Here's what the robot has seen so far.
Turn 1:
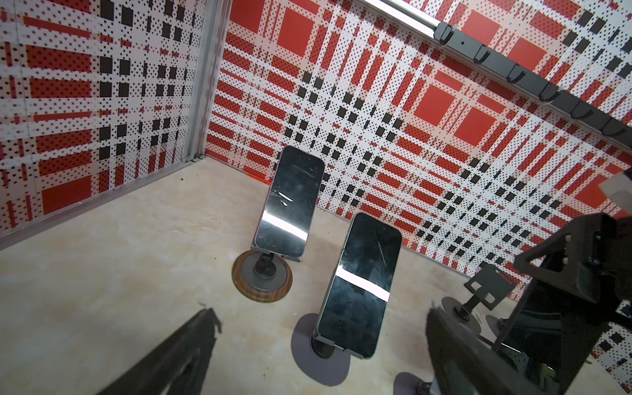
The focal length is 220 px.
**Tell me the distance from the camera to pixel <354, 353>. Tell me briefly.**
From the lens, pixel <354, 353> is about 24.2cm away.

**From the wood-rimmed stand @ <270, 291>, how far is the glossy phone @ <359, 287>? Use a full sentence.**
Measured in 3D, the distance from the wood-rimmed stand @ <270, 291> to the glossy phone @ <359, 287> is 13.4cm.

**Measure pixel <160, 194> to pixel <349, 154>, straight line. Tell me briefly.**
The distance separating pixel <160, 194> and pixel <349, 154> is roughly 43.8cm.

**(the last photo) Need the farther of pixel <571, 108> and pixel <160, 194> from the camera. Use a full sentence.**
In terms of distance to the camera, between pixel <571, 108> and pixel <160, 194> the larger belongs to pixel <571, 108>.

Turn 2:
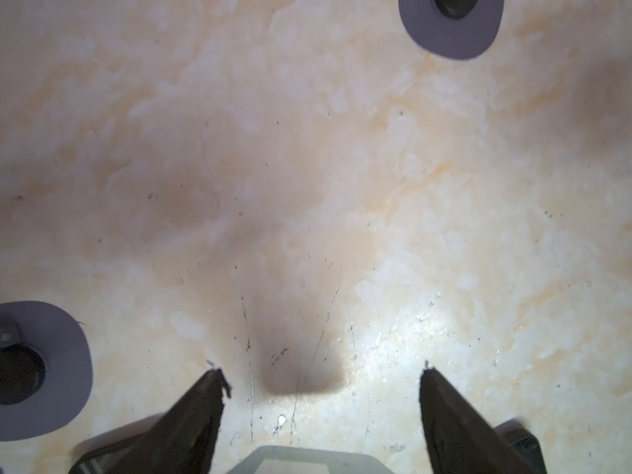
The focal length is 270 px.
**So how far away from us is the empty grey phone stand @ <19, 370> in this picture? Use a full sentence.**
In camera coordinates, the empty grey phone stand @ <19, 370> has a depth of 16.9cm.

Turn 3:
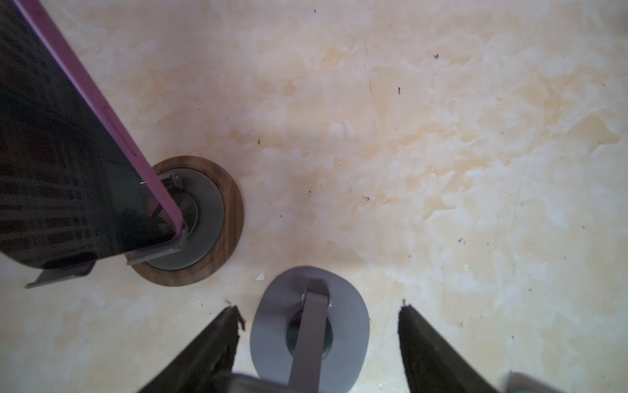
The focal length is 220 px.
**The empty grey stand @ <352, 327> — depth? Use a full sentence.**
The estimated depth of the empty grey stand @ <352, 327> from the camera is 16.0cm.

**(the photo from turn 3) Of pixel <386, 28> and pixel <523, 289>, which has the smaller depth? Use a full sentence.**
Of pixel <386, 28> and pixel <523, 289>, nearest the camera position is pixel <523, 289>.

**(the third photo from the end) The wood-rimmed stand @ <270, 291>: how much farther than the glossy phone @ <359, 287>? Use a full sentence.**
The distance from the camera to the wood-rimmed stand @ <270, 291> exceeds that to the glossy phone @ <359, 287> by 5.7cm.

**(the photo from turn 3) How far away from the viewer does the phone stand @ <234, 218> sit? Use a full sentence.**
From where the picture was taken, the phone stand @ <234, 218> is about 17.0cm away.

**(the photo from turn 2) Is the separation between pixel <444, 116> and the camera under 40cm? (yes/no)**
yes

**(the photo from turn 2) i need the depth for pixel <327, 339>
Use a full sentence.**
Seen from the camera, pixel <327, 339> lies at a depth of 19.8cm.

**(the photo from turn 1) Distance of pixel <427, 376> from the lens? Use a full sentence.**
From where the picture was taken, pixel <427, 376> is about 32.6cm away.

